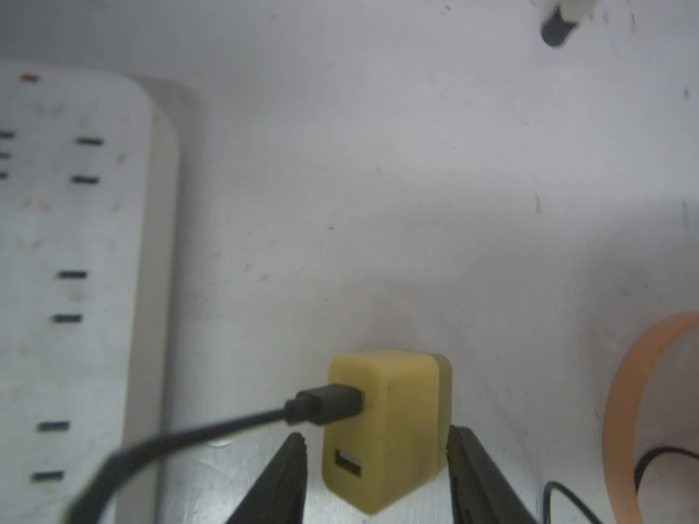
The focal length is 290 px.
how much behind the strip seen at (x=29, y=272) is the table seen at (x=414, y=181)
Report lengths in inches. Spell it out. two inches
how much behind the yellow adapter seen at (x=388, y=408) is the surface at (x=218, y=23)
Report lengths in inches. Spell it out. two inches
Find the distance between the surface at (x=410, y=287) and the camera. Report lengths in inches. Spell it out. five inches
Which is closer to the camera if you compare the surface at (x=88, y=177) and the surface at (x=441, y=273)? the surface at (x=88, y=177)
